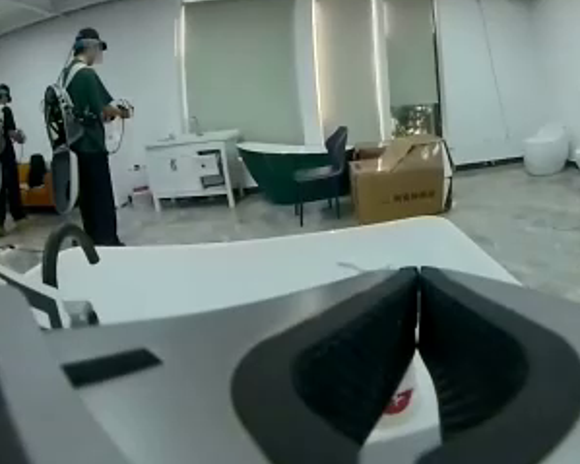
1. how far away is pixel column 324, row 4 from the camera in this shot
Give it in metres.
roughly 3.154 m
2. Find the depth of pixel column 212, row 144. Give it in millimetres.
roughly 3474 mm
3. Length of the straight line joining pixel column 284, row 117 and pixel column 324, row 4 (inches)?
roughly 63.5 in
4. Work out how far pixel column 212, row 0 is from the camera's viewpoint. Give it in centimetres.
roughly 338.1 cm
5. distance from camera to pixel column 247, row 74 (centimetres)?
roughly 369.5 cm
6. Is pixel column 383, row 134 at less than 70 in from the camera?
nope
